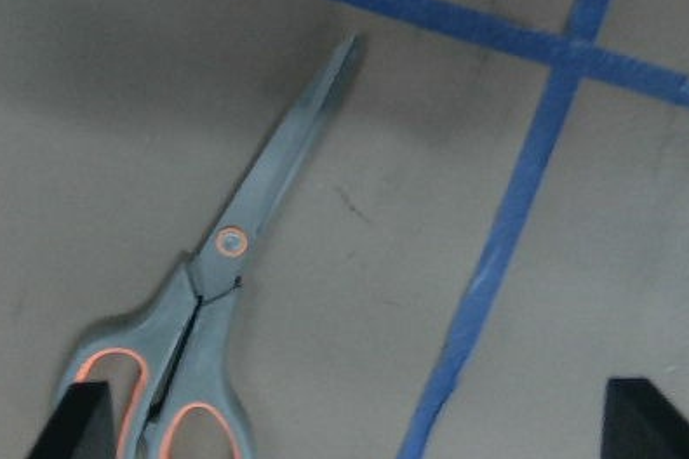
In this image, the depth of the handle located at (199, 390) is roughly 11.6 inches.
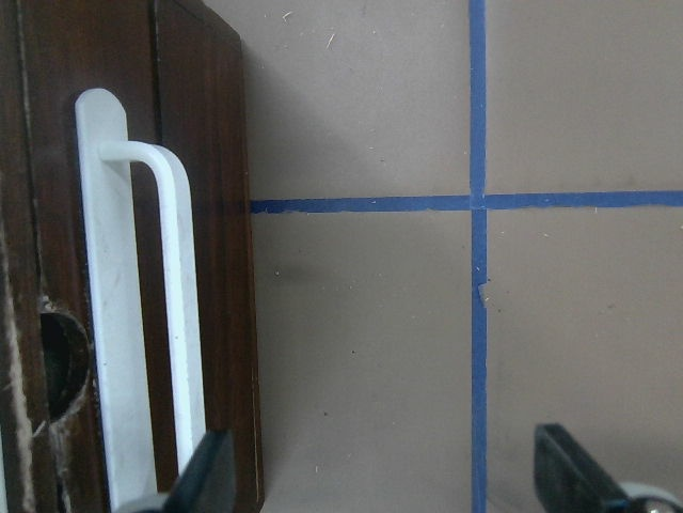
In this image, the depth of the handle located at (108, 154) is roughly 7.5 inches.
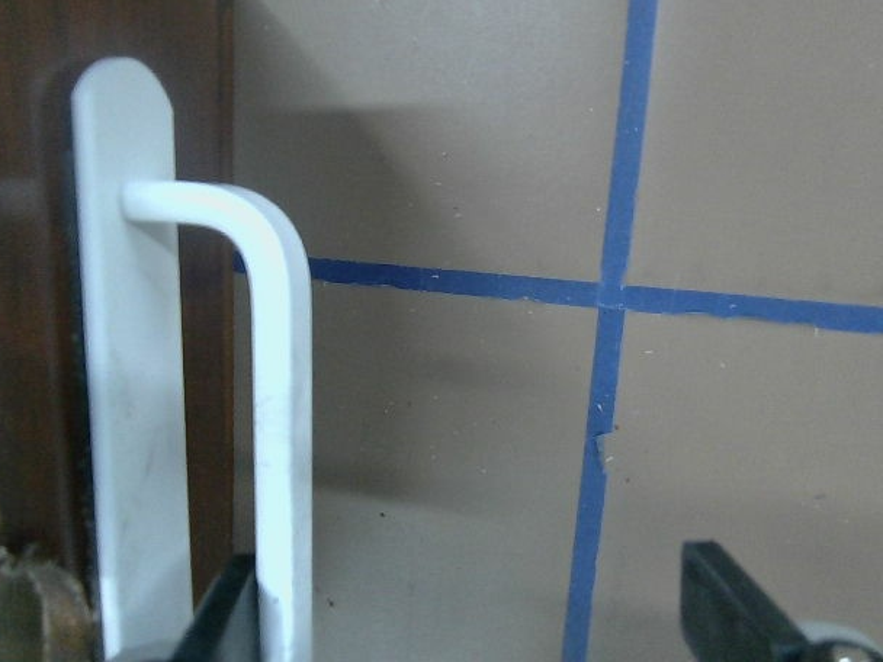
In this image, the depth of the handle located at (132, 205) is roughly 5.5 inches.
